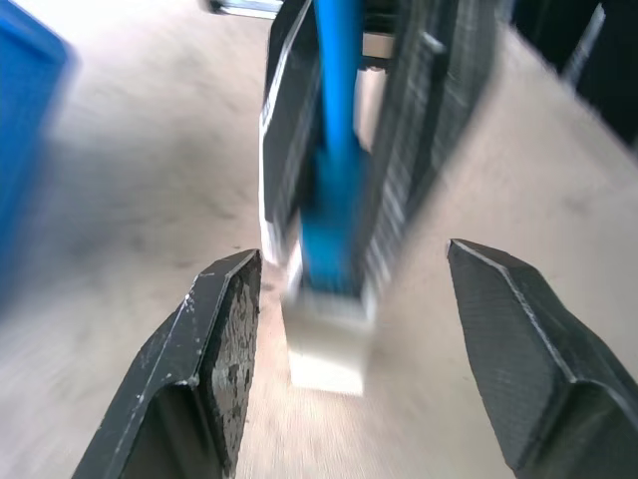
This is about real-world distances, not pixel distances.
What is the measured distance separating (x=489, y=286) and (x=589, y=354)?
22 mm

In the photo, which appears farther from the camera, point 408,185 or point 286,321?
point 286,321

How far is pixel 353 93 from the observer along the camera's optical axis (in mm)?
80

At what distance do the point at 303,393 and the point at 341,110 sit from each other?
3.35 inches

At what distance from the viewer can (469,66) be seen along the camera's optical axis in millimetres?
71

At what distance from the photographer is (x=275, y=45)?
0.303ft

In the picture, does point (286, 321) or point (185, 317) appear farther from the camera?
point (286, 321)

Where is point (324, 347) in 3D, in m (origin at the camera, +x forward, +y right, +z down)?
(0.106, 0.001, 0.029)

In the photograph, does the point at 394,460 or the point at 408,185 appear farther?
the point at 394,460

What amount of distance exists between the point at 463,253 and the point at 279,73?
59mm

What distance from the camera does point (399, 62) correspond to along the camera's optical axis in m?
0.074

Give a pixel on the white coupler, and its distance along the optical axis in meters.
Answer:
(329,333), 0.099 meters

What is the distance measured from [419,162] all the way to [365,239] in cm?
1.7

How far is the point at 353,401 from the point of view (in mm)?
119

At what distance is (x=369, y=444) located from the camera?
113 millimetres

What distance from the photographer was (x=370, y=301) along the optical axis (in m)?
0.082

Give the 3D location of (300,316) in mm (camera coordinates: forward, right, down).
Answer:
(96, -5, 19)

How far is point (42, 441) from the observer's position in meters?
0.111
